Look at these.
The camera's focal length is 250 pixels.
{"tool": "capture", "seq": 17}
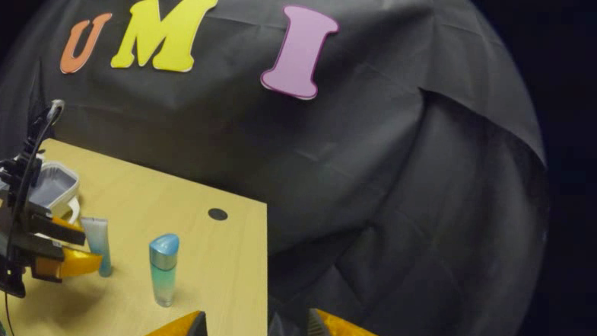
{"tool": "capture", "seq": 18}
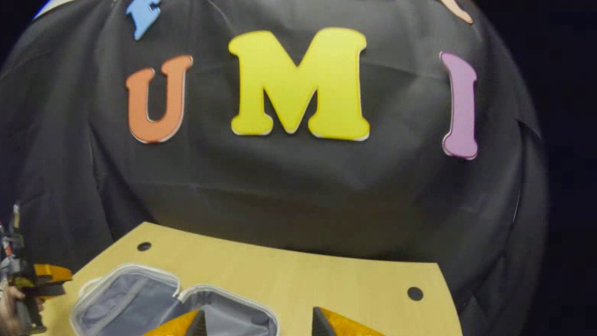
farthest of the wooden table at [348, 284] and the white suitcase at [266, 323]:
The wooden table
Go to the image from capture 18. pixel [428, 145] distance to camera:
57 cm
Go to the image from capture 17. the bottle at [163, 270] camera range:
26 cm
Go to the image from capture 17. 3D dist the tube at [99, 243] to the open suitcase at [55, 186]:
37 cm
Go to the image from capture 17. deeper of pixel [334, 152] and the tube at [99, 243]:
Pixel [334, 152]
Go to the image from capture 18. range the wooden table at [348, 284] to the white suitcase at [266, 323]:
26 cm
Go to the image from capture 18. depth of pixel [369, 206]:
63 cm
